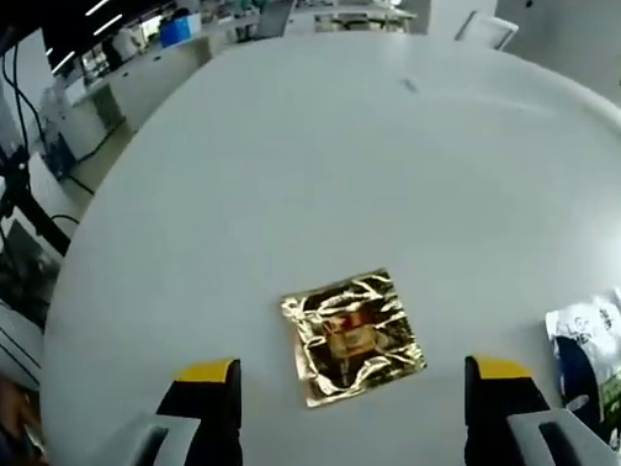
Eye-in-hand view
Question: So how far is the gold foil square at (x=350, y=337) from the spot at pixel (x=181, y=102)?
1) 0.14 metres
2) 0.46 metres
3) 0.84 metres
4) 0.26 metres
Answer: 2) 0.46 metres

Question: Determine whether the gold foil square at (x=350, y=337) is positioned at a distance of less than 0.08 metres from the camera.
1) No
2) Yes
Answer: 1) No

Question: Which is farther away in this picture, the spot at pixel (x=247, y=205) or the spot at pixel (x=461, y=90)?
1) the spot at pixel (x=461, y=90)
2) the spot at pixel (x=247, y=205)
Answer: 1) the spot at pixel (x=461, y=90)

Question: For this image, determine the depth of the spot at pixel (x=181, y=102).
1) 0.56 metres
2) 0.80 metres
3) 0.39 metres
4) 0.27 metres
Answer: 3) 0.39 metres

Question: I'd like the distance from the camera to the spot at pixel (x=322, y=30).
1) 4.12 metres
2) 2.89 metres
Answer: 2) 2.89 metres

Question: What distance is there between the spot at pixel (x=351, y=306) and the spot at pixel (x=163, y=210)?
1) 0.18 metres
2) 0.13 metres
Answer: 1) 0.18 metres

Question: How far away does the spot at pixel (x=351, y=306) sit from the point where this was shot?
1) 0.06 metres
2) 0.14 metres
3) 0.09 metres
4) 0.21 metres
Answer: 2) 0.14 metres

